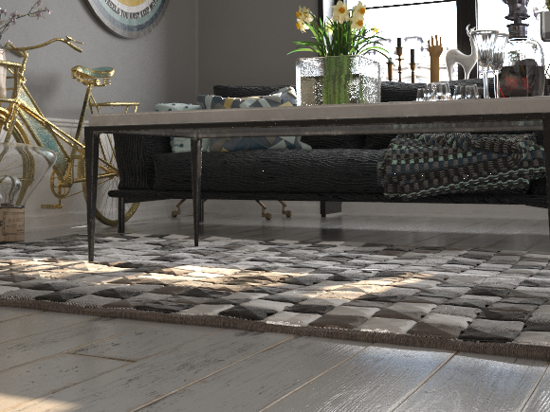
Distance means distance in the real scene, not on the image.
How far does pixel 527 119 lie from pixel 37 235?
2.67m

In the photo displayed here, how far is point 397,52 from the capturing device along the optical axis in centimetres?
536

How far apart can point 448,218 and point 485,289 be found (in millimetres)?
3277

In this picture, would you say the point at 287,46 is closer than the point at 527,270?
No

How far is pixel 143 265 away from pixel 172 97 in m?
3.09

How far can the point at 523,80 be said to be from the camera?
8.65 feet

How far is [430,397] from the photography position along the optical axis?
1.27 meters

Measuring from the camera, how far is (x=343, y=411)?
1.19 meters

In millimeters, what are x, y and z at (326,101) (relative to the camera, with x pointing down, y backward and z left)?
(-331, -2658, -164)

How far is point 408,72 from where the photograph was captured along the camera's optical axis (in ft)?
121

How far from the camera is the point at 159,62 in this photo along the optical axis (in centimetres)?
546

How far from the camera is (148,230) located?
436 centimetres

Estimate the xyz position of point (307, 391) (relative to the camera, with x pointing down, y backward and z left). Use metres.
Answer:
(0.27, -1.29, -0.05)

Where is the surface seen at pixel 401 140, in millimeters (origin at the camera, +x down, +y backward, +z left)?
(-289, -3712, -555)

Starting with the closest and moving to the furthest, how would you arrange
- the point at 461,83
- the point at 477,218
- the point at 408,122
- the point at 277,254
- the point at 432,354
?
the point at 432,354, the point at 408,122, the point at 277,254, the point at 461,83, the point at 477,218

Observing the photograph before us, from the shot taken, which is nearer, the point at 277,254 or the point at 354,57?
the point at 354,57

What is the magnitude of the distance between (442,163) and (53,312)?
1.97 m

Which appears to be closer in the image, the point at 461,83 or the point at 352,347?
the point at 352,347

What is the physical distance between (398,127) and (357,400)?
158 centimetres

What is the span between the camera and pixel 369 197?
3.65 meters

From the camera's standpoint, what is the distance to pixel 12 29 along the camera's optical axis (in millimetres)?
4166

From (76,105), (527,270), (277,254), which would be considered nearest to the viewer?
(527,270)

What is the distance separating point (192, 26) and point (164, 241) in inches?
107
